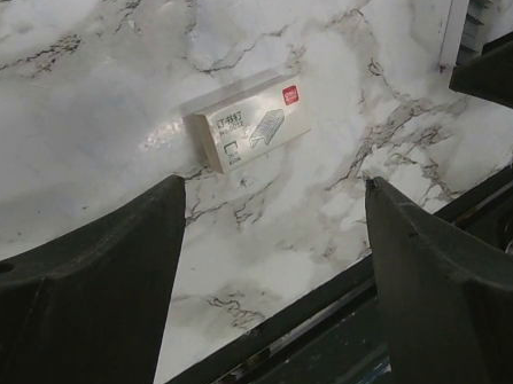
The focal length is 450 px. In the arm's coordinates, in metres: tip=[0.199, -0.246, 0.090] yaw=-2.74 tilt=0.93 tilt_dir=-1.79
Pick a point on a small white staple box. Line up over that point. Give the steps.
Small white staple box: pixel (241, 127)
Going straight down, the gripper lands at: (179, 149)
Error right in the picture ≈ 0.024 m
Error up in the picture ≈ 0.010 m
Picture right, in the arm's axes = (cos(yaw), sin(yaw)) = (cos(-2.74), sin(-2.74)) = (-0.920, -0.391)
Picture up, in the arm's axes = (-sin(yaw), cos(yaw)) = (0.391, -0.920)
Move = error right × picture right + error up × picture up = 0.024 × (-0.920, -0.391) + 0.010 × (0.391, -0.920) = (-0.018, -0.019) m
New position = tip + move = (0.199, -0.246) + (-0.018, -0.019) = (0.181, -0.265) m
Length of the move = √((-0.018)² + (-0.019)²) = 0.026 m
Lined up already (within 0.02 m)? 0.026 ≥ 0.02, so no
